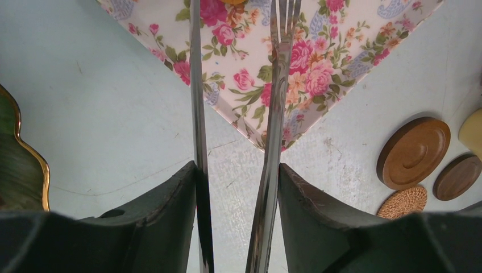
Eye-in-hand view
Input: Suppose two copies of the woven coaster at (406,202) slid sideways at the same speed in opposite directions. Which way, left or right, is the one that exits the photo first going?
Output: Right
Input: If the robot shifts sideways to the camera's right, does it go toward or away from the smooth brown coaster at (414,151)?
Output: Toward
